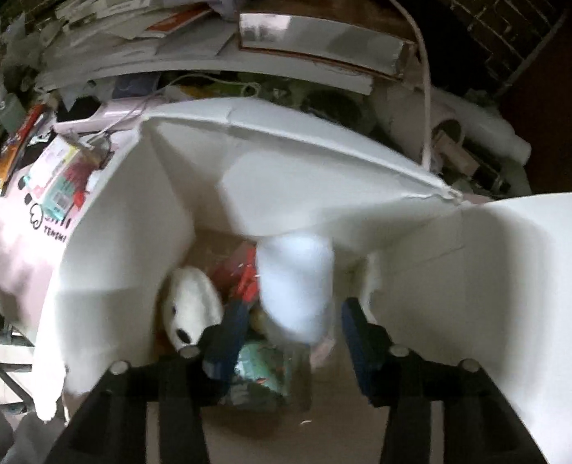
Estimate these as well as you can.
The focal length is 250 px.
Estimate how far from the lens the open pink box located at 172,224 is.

approximately 15.1 centimetres

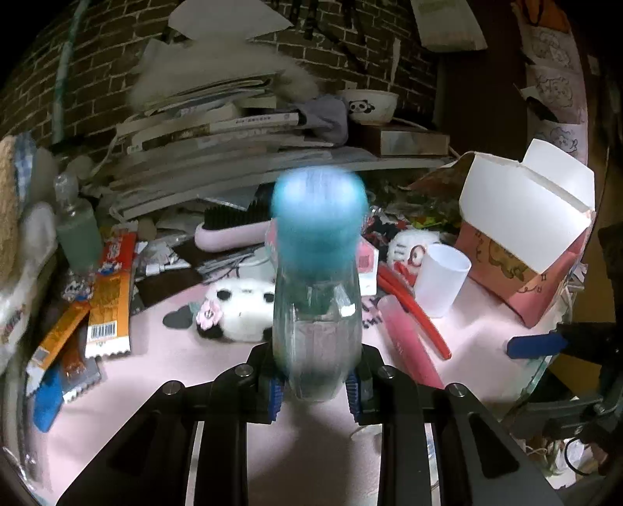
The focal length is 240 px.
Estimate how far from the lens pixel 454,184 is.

approximately 26.6 centimetres

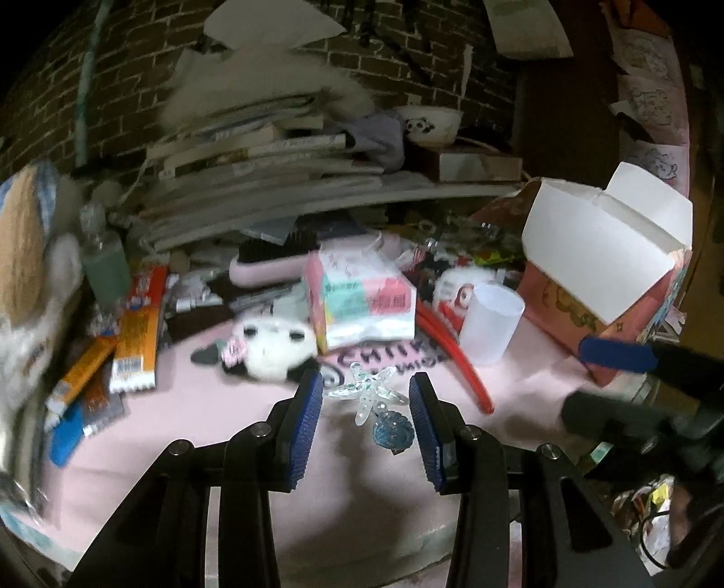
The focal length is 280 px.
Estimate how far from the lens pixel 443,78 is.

approximately 53.3 centimetres

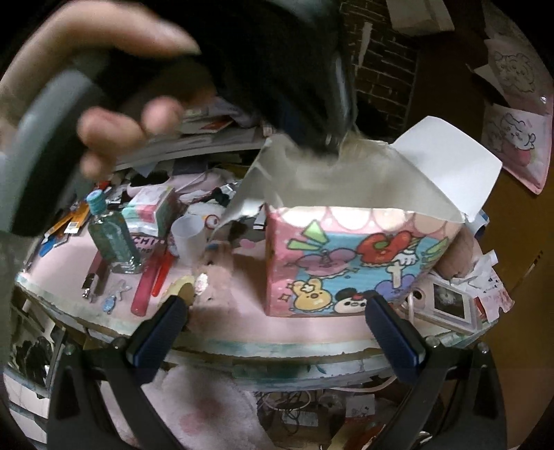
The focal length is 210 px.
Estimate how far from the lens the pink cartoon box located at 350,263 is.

approximately 15.0 centimetres

